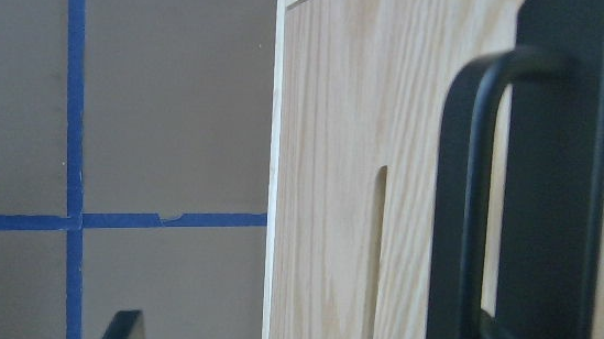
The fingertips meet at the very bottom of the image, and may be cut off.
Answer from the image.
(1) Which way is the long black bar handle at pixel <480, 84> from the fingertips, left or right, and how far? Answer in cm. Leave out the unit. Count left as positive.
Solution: -4.4
